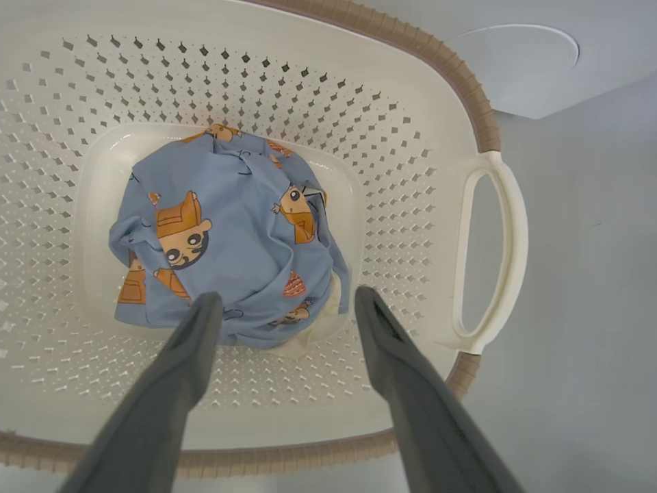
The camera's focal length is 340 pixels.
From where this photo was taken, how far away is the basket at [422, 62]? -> ~18.2 cm
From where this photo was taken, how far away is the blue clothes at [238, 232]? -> ~23.2 cm
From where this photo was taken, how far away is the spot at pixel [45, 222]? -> ~21.6 cm
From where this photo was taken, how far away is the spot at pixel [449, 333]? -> ~21.3 cm
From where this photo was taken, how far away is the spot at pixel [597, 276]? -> ~43.0 cm
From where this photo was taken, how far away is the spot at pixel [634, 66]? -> ~24.6 cm
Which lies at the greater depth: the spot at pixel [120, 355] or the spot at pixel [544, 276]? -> the spot at pixel [544, 276]
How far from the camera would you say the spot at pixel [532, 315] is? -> ~40.3 cm
